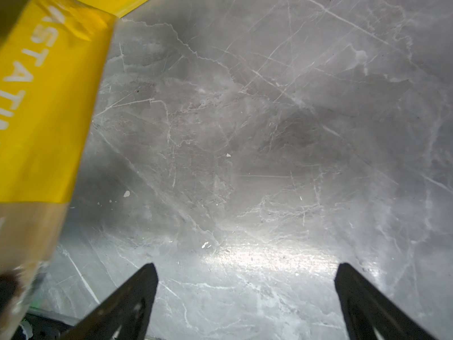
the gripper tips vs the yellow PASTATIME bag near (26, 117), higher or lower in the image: lower
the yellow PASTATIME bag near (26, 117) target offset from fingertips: left by 13.7 cm, then up by 5.8 cm, then forward by 5.9 cm
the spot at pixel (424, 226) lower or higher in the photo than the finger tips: higher
